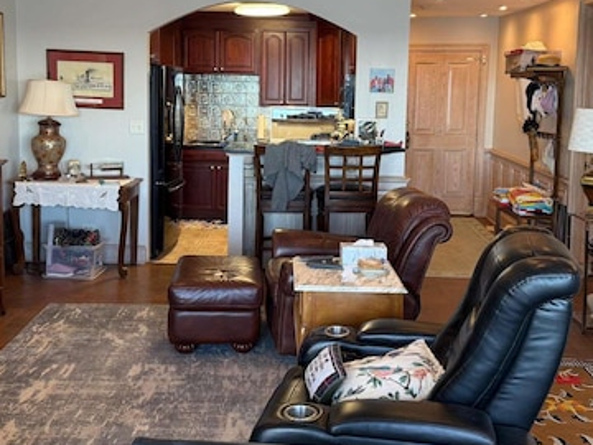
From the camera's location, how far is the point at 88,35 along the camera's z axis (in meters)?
5.77

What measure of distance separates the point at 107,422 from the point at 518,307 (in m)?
2.07

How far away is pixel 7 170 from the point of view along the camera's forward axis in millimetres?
5767

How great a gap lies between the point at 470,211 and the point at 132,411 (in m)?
6.07

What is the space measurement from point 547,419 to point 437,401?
4.84ft

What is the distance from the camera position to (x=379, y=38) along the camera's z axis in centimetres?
579

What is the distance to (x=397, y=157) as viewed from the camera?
603 cm

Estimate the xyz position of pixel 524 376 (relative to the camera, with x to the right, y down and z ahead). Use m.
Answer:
(0.67, 0.45, 2.11)

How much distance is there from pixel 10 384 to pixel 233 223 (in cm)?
231

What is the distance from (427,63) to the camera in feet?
27.3

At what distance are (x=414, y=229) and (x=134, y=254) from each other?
9.89 ft

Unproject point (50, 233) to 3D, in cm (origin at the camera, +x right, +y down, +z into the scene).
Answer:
(-203, 8, 581)

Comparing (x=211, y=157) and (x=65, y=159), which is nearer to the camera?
(x=65, y=159)

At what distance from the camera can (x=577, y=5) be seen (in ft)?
18.6

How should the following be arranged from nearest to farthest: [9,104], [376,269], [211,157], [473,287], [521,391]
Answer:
[521,391]
[473,287]
[376,269]
[9,104]
[211,157]

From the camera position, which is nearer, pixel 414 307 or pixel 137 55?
pixel 414 307

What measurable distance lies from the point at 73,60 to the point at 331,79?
3.22 m

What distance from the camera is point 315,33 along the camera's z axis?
26.3 feet

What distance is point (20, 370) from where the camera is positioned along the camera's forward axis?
3.86m

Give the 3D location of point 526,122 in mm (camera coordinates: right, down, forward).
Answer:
(2162, -942, 6570)

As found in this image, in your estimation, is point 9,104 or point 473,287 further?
point 9,104

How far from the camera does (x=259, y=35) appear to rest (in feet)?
26.3

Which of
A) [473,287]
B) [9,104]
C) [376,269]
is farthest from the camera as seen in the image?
[9,104]
